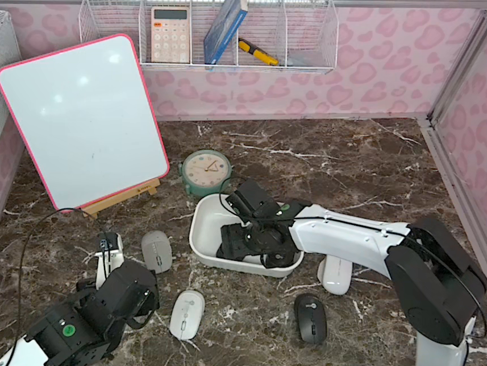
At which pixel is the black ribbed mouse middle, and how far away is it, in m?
(311, 312), 0.855 m
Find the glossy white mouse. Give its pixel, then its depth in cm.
(336, 278), 90.2 cm
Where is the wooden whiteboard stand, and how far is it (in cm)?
(152, 186), 102.8 cm
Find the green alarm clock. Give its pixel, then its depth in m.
(207, 172), 1.073 m
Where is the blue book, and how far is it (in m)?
(233, 13), 0.881 m
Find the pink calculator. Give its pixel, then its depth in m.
(170, 27), 0.965 m
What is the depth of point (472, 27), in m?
1.05
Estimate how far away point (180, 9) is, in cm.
96.2
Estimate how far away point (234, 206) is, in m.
0.77
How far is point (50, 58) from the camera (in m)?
0.85
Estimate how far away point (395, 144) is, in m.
1.17
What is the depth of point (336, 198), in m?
1.06
